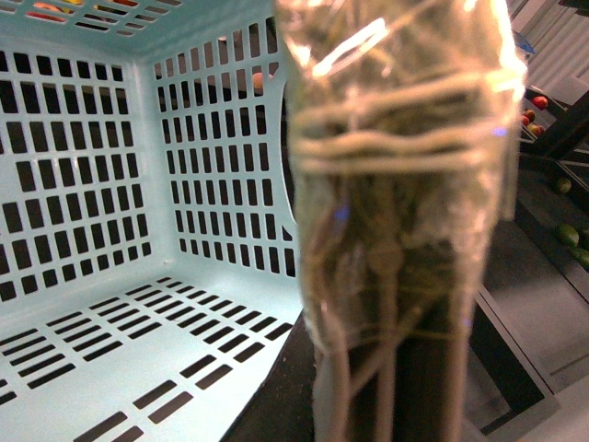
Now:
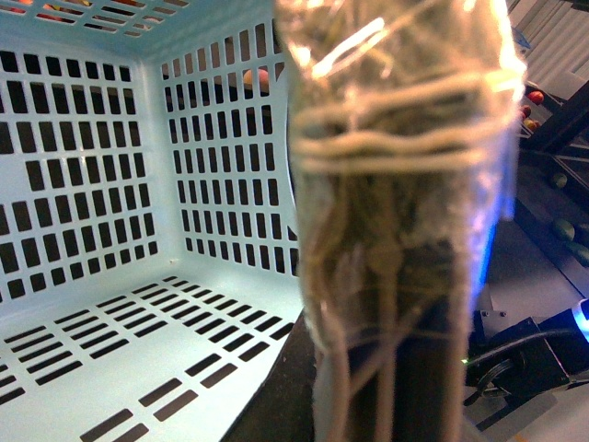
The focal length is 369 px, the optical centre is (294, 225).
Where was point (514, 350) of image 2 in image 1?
moved
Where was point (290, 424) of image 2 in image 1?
on the gripper
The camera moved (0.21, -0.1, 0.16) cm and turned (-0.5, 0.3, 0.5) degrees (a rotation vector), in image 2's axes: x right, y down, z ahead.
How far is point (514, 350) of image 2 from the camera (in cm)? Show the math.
Match in image 1: it moved, so can't triangulate
Depth by eye ≈ 33.7 cm
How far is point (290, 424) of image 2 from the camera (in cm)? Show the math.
Match in image 1: it moves with the camera, so can't triangulate
Depth by eye ≈ 5.6 cm
